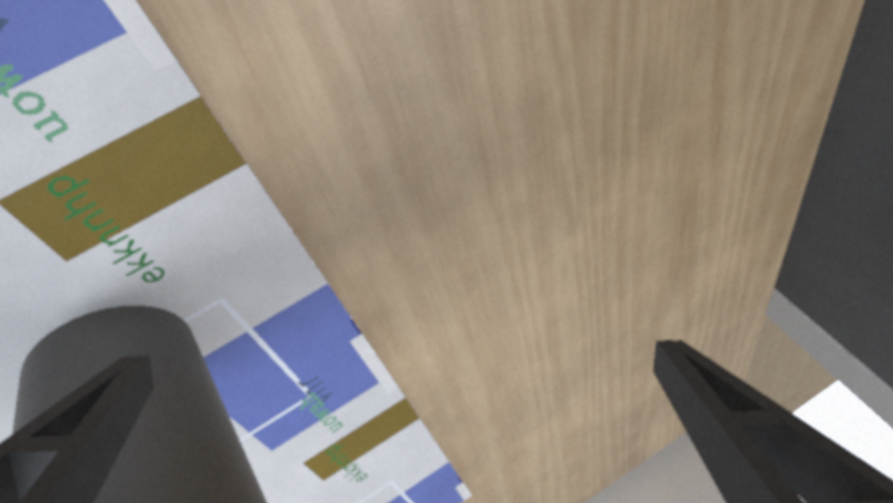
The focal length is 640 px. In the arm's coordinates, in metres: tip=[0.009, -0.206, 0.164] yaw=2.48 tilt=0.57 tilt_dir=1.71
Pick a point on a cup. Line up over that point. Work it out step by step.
Cup: pixel (172, 438)
Where the gripper would land: (245, 68)
Error right in the image: about -0.048 m
Error up in the image: about -0.074 m
Image right, in the arm's axes = (cos(yaw), sin(yaw)) = (cos(2.48), sin(2.48)) = (-0.789, 0.614)
Image up, in the arm's axes = (-sin(yaw), cos(yaw)) = (-0.614, -0.789)
Move = error right * image right + error up * image up = -0.048 * (-0.789, 0.614) + (-0.074) * (-0.614, -0.789) = (0.083, 0.029) m
Goal = tip + move = (0.009, -0.206) + (0.083, 0.029) = (0.092, -0.177) m
Length of the move = sqrt(0.083^2 + 0.029^2) = 0.088 m
Lined up already (within 0.02 m)? 0.088 >= 0.02, so no
